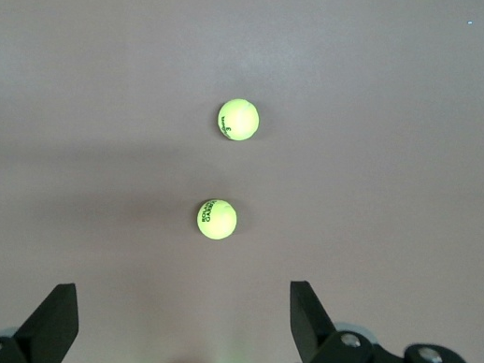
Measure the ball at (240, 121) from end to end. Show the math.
Actual size ~ 6.7 cm
Edges: (224, 105), (253, 134)
Size in pixels = sqrt((253 - 224)**2 + (134 - 105)**2) = 41 px
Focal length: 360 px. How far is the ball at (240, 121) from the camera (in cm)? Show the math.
Distance from the camera = focal length * actual size / size in pixels = 360 * 6.7 / 41 = 58.8 cm
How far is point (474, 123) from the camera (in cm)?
63.8
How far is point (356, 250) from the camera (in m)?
0.677
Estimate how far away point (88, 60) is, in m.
0.608
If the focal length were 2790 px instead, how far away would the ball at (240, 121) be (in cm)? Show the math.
Distance from the camera = focal length * actual size / size in pixels = 2790 * 6.7 / 41 = 455.9 cm
